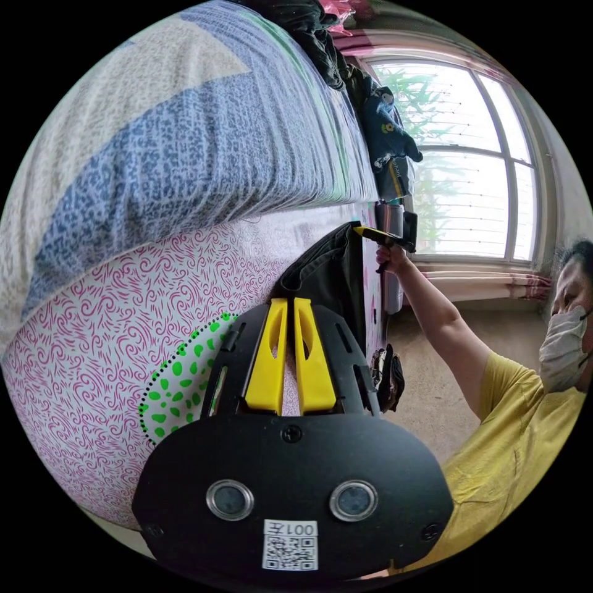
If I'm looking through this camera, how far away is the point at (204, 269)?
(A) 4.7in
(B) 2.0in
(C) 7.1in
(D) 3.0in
A
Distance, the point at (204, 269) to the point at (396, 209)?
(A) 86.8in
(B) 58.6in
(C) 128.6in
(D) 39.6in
B
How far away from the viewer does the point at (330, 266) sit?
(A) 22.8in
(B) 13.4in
B
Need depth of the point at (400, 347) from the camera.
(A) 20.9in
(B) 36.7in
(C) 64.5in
C
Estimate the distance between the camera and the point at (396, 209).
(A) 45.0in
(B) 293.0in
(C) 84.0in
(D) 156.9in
A
